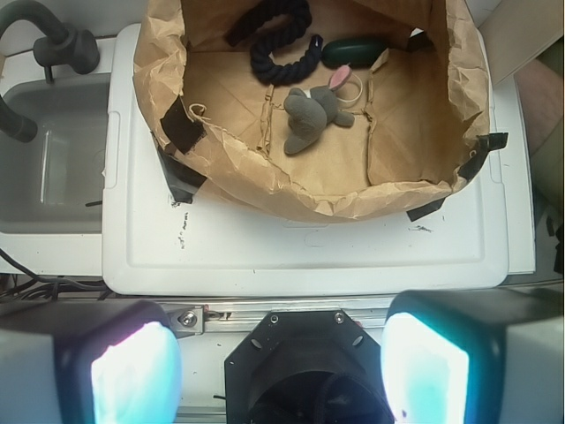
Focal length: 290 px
- Compute the depth of the spot at pixel <400, 123> in camera coordinates. A rough figure will do. Write numbers in words.
- Thirty centimetres.
- Now determine: the spot at pixel <116, 44> or the spot at pixel <463, 143>, which is farther from the camera?
- The spot at pixel <116, 44>.
- How far is the spot at pixel <116, 44> from the spot at pixel <400, 123>? A rough figure will do. Write numbers in words.
- Thirty-three centimetres.
